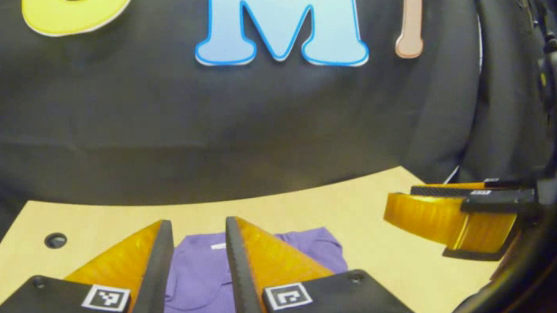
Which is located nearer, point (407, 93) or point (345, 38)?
point (345, 38)

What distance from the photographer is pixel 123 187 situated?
53.4cm

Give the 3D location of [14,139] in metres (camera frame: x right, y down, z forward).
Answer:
(-0.679, -0.012, 0.392)

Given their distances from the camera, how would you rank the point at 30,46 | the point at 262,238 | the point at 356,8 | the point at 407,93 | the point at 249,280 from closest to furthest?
the point at 249,280, the point at 262,238, the point at 30,46, the point at 356,8, the point at 407,93

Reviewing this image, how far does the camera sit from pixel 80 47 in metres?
0.370

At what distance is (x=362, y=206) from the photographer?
698mm

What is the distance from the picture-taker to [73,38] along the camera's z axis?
0.355 metres

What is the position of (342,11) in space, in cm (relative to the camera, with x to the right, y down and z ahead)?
(18.9, -38.7, 52.4)

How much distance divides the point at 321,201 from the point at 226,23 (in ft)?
1.875

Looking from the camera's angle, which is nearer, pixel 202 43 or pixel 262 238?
pixel 262 238

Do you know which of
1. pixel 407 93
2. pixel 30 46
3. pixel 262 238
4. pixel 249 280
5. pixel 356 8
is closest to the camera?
pixel 249 280

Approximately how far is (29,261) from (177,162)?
448 millimetres

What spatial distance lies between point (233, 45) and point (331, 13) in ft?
0.891

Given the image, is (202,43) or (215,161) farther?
(215,161)

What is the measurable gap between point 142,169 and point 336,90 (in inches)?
20.86

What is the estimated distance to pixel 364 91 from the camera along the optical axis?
65.8cm

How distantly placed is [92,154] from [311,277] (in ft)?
1.927

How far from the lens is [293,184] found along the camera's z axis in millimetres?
725

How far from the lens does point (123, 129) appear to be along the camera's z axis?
1.563 feet

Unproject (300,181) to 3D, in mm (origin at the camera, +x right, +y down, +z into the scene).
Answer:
(65, 83, 728)

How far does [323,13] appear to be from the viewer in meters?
0.511

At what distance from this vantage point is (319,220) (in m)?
0.637

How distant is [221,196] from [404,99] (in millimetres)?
653
